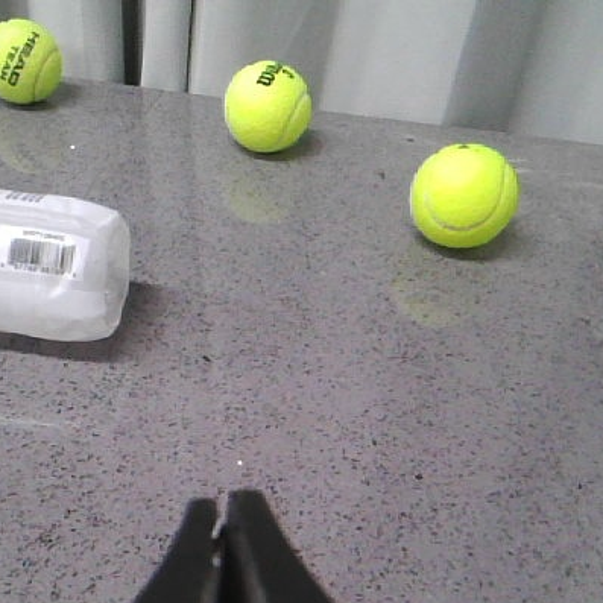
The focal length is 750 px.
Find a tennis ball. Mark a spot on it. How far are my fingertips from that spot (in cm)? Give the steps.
Where the fingertips would meet: pixel (243, 552), depth ~ 11.7 cm
Tennis ball: pixel (464, 196), depth ~ 46.7 cm
Forward = object depth - fingertip depth = 46.7 - 11.7 = 35.0 cm
Right of the fingertips ~ 14.6 cm
Down from the fingertips ~ -12.5 cm
Distance = sqrt(forward**2 + right**2 + down**2) = sqrt(35.0**2 + 14.6**2 + (-12.5)**2) = 39.9 cm
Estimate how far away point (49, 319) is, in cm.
37.6
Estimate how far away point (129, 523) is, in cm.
31.6
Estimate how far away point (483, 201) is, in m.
0.468
